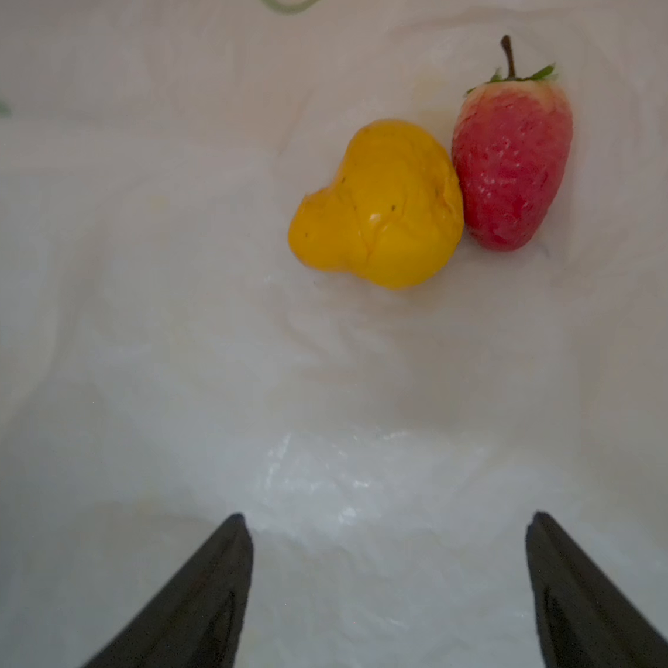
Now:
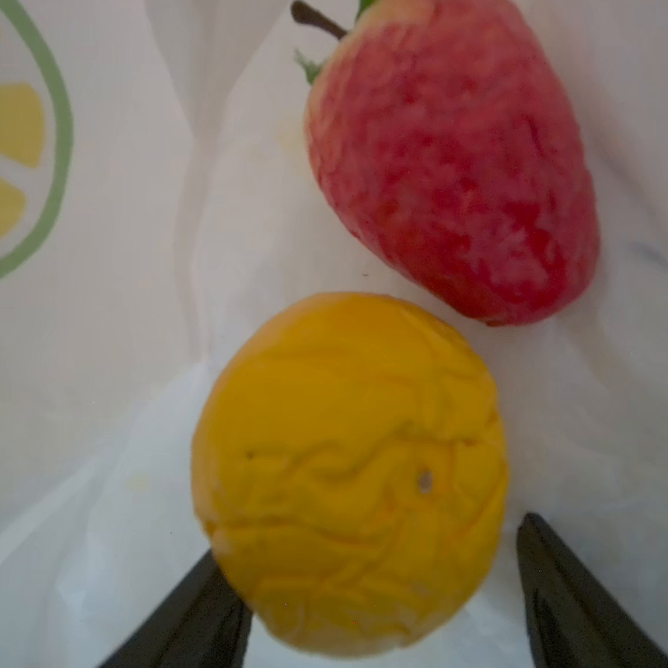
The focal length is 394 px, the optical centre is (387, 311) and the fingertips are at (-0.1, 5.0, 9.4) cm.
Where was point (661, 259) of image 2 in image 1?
[551, 256]
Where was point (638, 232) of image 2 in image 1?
[548, 242]
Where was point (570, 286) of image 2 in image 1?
[513, 244]
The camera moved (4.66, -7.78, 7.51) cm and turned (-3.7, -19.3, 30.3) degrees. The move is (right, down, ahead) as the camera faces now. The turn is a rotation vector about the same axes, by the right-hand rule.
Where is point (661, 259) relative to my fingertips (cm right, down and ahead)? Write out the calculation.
Match in image 1: (551, 256)
Lens distortion: small
Corrected for the turn = (551, 256) rotated by (3.7, 19.3, -30.3) degrees = (662, 83)
Disparity in y = 83 - 259 = -176 px
Pixels from centre = 83 - 311 = -228 px
Depth = (focal length × move down - pixels from centre × move ahead) / disparity = (394 × (-7.78) - (-228) × 7.51) / (-176) = (-3065.32 - (-1712.28)) / (-176) = -1353.04 / (-176) = 7.7 cm
Right of the camera = (x - centre x) × depth / focal length = (661 - 387) × 7.7 / 394 = 5.4 cm
Down from the camera = (y - centre y) × depth / focal length = (259 - 311) × 7.7 / 394 = -1.0 cm
From the fingertips = (right, down, depth) - fingertips = (5.4, -1.0, 7.7) - (-0.1, 5.0, 9.4) = (5.5, -6.0, -1.7) cm
Between the fingers? no
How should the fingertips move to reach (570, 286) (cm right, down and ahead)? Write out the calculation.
Match in image 1: (513, 244)
Lens distortion: small
Corrected for the turn = (513, 244) rotated by (3.7, 19.3, -30.3) degrees = (608, 101)
Disparity in y = 101 - 286 = -185 px
Pixels from centre = 101 - 311 = -210 px
Depth = (focal length × move down - pixels from centre × move ahead) / disparity = (394 × (-7.78) - (-210) × 7.51) / (-185) = (-3065.32 - (-1577.1)) / (-185) = -1488.22 / (-185) = 8.0 cm
Right of the camera = (x - centre x) × depth / focal length = (570 - 387) × 8.0 / 394 = 3.7 cm
Down from the camera = (y - centre y) × depth / focal length = (286 - 311) × 8.0 / 394 = -0.5 cm
From the fingertips = (right, down, depth) - fingertips = (3.7, -0.5, 8.0) - (-0.1, 5.0, 9.4) = (3.8, -5.5, -1.4) cm
Between the fingers? no
